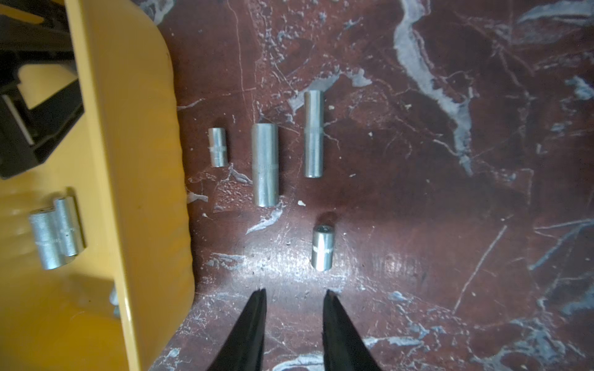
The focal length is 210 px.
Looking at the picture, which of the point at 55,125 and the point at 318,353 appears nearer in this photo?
the point at 55,125

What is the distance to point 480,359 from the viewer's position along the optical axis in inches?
5.40

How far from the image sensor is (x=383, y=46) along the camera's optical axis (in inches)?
4.64

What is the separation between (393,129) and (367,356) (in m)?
0.107

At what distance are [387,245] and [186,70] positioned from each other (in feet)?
0.573

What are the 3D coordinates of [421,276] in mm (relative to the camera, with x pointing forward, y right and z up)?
(136, 84, -57)

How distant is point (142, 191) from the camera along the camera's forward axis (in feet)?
0.355

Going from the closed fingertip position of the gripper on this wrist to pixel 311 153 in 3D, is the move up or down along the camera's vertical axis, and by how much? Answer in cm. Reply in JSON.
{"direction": "up", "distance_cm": 6.7}

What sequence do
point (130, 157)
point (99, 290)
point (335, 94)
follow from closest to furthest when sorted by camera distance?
1. point (130, 157)
2. point (335, 94)
3. point (99, 290)

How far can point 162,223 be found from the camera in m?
0.123

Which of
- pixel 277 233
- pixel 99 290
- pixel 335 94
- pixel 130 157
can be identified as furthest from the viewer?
pixel 99 290

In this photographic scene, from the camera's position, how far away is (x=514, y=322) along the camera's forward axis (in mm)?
129

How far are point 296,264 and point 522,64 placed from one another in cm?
16.7

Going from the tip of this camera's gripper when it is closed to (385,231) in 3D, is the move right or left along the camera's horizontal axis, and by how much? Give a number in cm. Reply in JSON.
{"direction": "right", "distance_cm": 6.0}

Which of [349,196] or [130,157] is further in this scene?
[349,196]

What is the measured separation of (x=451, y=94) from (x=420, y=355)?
16.0 cm

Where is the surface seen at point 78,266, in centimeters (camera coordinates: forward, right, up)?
(19.0, -19.6, -7.1)

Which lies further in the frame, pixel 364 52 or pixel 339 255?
pixel 339 255

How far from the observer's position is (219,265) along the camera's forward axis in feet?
0.541

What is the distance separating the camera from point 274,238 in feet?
0.498

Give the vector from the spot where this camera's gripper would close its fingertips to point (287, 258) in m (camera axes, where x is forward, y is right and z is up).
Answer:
(0.057, -0.004, -0.001)

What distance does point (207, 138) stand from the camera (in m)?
0.149

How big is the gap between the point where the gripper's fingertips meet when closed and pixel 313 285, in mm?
62

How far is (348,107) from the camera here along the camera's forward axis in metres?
0.127

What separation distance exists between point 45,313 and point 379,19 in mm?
332

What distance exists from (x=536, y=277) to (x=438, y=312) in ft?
0.187

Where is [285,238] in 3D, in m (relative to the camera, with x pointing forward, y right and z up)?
(0.150, -0.005, -0.037)
